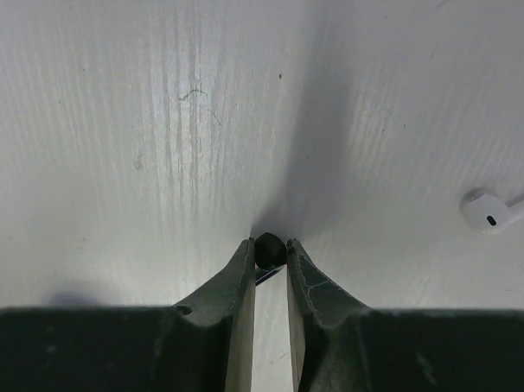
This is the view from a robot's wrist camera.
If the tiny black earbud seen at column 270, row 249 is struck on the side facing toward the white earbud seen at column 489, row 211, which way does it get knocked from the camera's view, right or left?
left
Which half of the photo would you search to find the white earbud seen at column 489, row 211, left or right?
right
